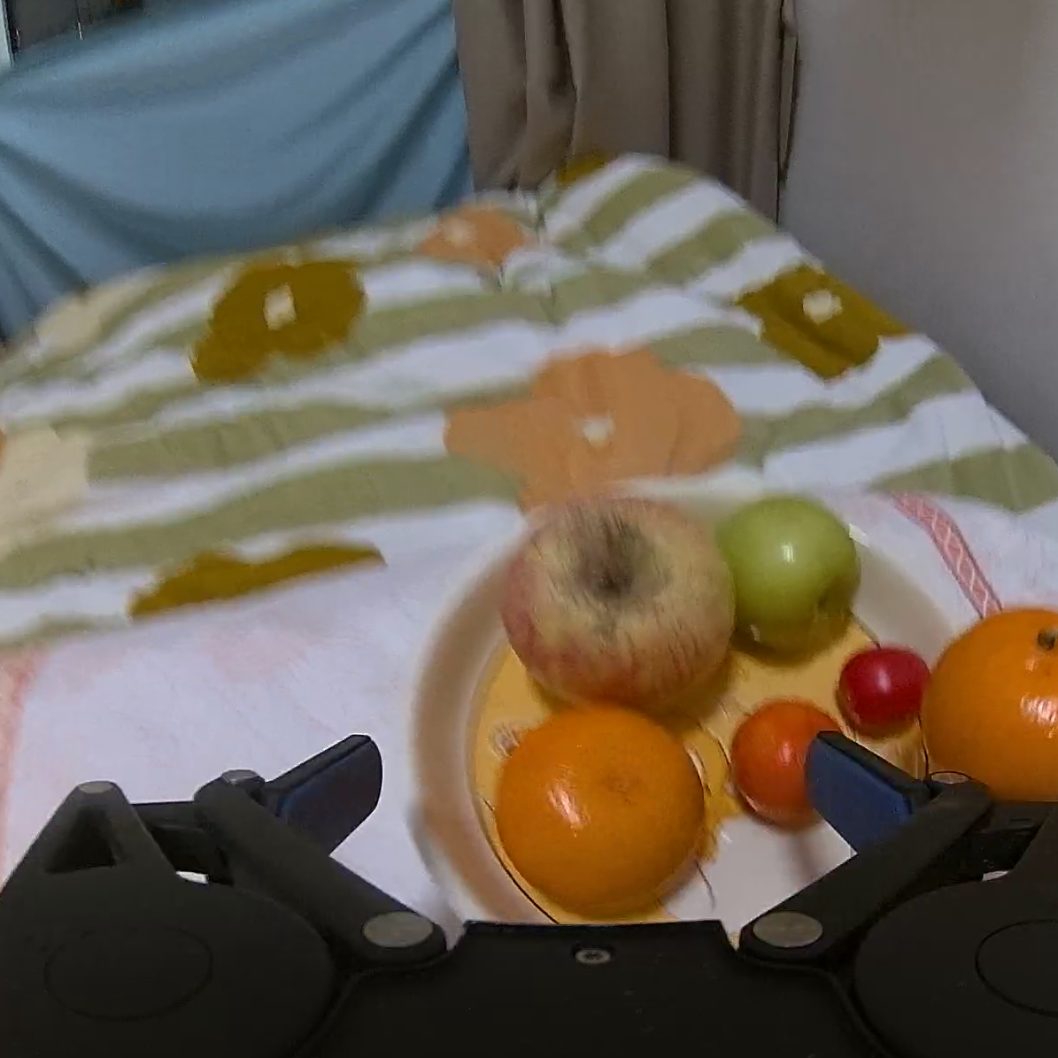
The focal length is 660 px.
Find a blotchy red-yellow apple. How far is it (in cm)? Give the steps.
Pixel: (616, 604)
Edge pixels: (504, 589), (733, 612)
Size in pixels = √((733 − 504)² + (612 − 589)²) = 230 px
True size ≈ 7.0 cm
Distance = focal length × true size / size in pixels = 660 × 7.0 / 230 = 20.1 cm
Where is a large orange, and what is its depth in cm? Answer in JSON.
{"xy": [1030, 700], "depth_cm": 13.0}
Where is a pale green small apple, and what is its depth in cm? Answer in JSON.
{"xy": [789, 552], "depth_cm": 21.8}
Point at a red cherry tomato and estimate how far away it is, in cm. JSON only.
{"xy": [882, 680], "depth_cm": 21.0}
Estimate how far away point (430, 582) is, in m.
0.282
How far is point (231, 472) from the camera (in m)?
0.599
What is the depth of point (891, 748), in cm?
21.5
